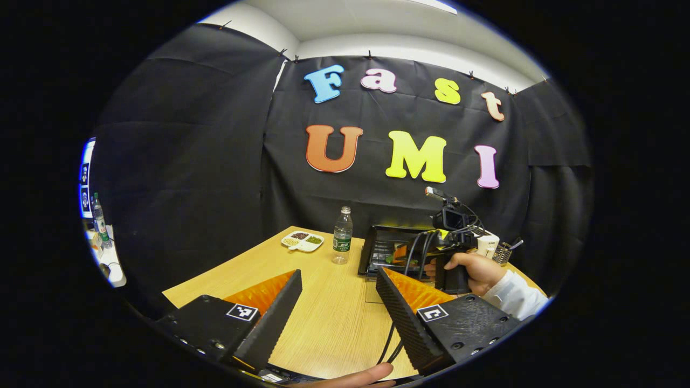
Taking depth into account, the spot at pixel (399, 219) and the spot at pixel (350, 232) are 44.7 cm apart.
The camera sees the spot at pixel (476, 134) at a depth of 76.2 cm.
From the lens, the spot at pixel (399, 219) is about 89.2 cm away.
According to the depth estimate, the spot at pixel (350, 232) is 54.4 cm from the camera.
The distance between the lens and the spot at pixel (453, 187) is 82.3 cm.
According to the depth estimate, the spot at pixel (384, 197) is 89.8 cm from the camera.
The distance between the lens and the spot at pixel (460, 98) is 77.6 cm.
